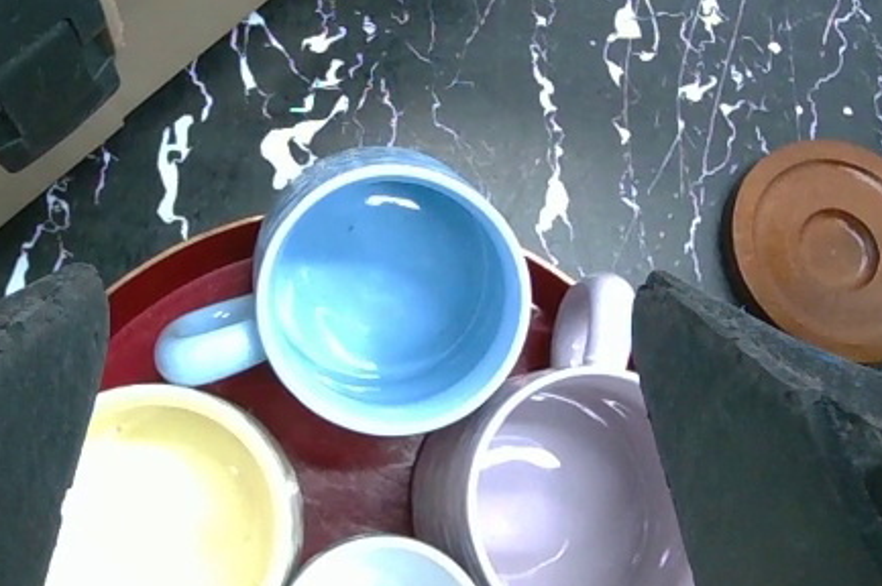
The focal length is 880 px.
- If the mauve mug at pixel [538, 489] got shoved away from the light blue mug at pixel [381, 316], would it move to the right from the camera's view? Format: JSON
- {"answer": "yes"}
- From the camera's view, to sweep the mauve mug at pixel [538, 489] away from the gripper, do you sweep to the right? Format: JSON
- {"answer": "yes"}
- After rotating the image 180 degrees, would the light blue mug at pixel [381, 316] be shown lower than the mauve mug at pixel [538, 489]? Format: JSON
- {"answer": "yes"}
